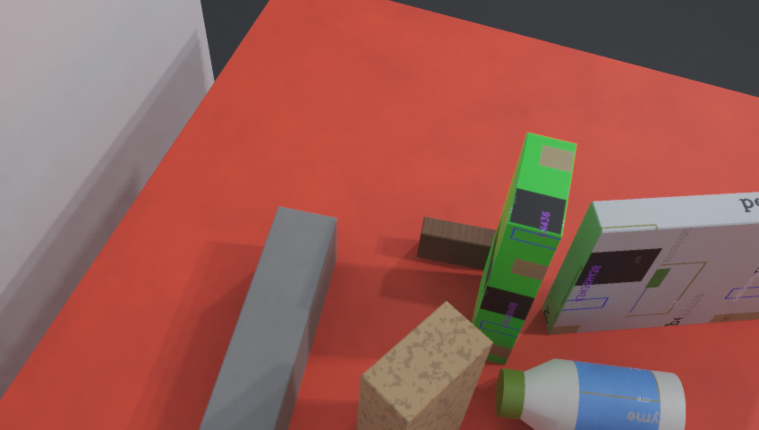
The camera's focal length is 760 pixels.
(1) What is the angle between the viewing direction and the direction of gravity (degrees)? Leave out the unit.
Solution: 36
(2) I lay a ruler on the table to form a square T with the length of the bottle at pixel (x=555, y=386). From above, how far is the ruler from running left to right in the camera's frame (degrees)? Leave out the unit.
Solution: 88
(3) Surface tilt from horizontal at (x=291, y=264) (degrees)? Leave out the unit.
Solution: 0
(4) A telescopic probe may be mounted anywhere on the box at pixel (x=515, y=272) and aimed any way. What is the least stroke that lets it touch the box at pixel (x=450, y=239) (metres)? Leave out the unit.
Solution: 0.004
